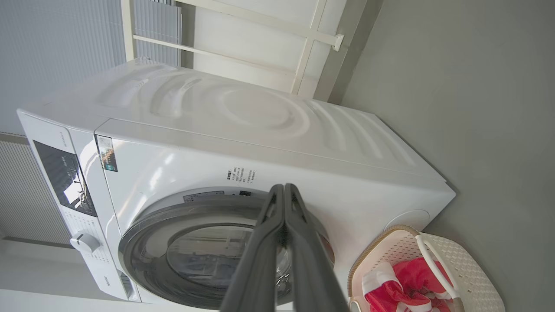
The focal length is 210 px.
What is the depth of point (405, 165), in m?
0.515
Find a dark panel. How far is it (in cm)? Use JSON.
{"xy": [65, 177], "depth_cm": 36.2}
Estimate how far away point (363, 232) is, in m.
0.494
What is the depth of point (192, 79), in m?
0.611
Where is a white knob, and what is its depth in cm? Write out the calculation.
Position in the image: (84, 242)
Endpoints: (76, 233), (93, 251)
Apparent size = √((93 - 76)² + (251 - 233)²) = 25 px
Real size ≈ 5.2 cm
Depth = focal length · real size / apparent size = 210 · 5.2 / 25 = 43.7 cm
